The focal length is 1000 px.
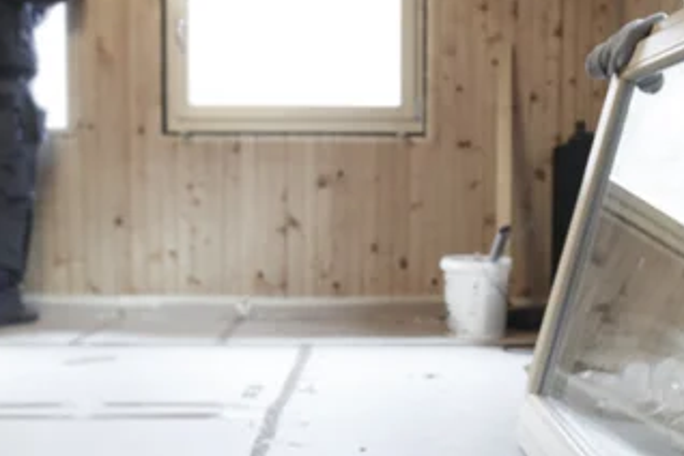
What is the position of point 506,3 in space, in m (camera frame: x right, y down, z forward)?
(0.81, -1.11, 4.95)

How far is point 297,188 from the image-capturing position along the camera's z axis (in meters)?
5.02

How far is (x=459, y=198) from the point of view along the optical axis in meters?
5.00

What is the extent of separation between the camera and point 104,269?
507 cm

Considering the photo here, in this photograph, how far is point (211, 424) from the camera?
2.77 meters

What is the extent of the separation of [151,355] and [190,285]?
1222mm

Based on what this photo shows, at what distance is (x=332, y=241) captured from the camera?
503 centimetres

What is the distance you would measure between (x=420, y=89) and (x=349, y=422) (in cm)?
256

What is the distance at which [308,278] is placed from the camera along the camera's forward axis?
5046 millimetres

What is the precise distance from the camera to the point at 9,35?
465 centimetres

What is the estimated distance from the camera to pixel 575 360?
7.92 feet

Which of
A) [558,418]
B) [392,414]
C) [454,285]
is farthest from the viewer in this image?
[454,285]

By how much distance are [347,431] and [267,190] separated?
2501mm

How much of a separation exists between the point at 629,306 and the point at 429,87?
2.75 meters

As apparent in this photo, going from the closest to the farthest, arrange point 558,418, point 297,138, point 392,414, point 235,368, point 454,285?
point 558,418, point 392,414, point 235,368, point 454,285, point 297,138

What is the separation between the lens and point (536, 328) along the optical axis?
4380mm

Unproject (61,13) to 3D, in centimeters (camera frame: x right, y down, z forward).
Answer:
(-135, -103, 502)

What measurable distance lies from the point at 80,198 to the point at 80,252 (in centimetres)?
26

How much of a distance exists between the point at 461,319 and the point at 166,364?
49.4 inches

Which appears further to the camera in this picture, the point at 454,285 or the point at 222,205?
the point at 222,205

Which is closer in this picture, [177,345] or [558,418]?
[558,418]

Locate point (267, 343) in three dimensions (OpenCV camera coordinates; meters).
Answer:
(-0.30, 0.47, 4.11)
